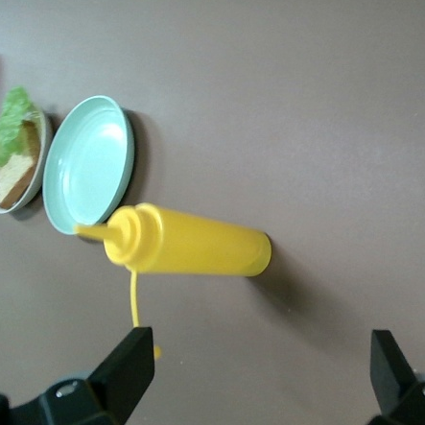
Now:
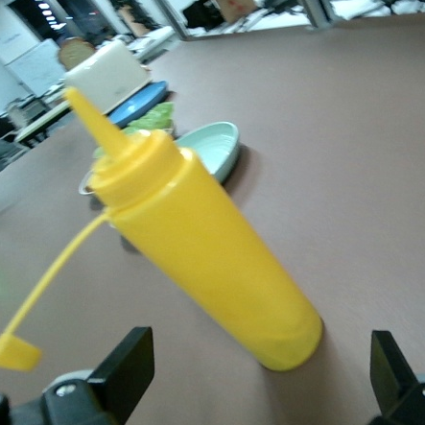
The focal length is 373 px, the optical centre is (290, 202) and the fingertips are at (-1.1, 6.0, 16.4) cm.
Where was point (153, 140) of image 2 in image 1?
[138, 221]
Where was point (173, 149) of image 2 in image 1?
[148, 218]
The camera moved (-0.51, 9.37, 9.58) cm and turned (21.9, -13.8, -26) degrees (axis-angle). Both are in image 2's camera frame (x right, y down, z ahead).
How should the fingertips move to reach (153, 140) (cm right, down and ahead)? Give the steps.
Match in image 1: (138, 221)
Lens distortion: small
Without the rotation = (138, 221) rotated by (-21.9, 13.8, 26) degrees = (202, 312)
Shift in y = 312 − 140 = 172 px
Pixels from centre = 312 − 202 = 110 px
Depth = (focal length × move down − pixels from centre × move ahead) / shift = (373 × 9.37 − 110 × 9.58) / 172 = (3495.01 − 1053.8) / 172 = 2441.21 / 172 = 14.2 cm
Right of the camera = (x − centre x) × depth / focal length = (153 − 290) × 14.2 / 373 = -5.2 cm
Down from the camera = (y − centre y) × depth / focal length = (140 − 202) × 14.2 / 373 = -2.4 cm
Offset = (right, down, depth) − fingertips = (-5.2, -2.4, 14.2) − (-1.1, 6.0, 16.4) = (-4.1, -8.4, -2.2) cm
Between the fingers? no
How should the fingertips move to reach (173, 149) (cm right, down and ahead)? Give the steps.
Match in image 1: (148, 218)
Lens distortion: small
Without the rotation = (148, 218) rotated by (-21.9, 13.8, 26) degrees = (212, 314)
Shift in y = 314 − 149 = 165 px
Pixels from centre = 314 − 202 = 112 px
Depth = (focal length × move down − pixels from centre × move ahead) / shift = (373 × 9.37 − 112 × 9.58) / 165 = (3495.01 − 1072.96) / 165 = 2422.05 / 165 = 14.7 cm
Right of the camera = (x − centre x) × depth / focal length = (173 − 290) × 14.7 / 373 = -4.6 cm
Down from the camera = (y − centre y) × depth / focal length = (149 − 202) × 14.7 / 373 = -2.1 cm
Offset = (right, down, depth) − fingertips = (-4.6, -2.1, 14.7) − (-1.1, 6.0, 16.4) = (-3.5, -8.1, -1.7) cm
Between the fingers? no
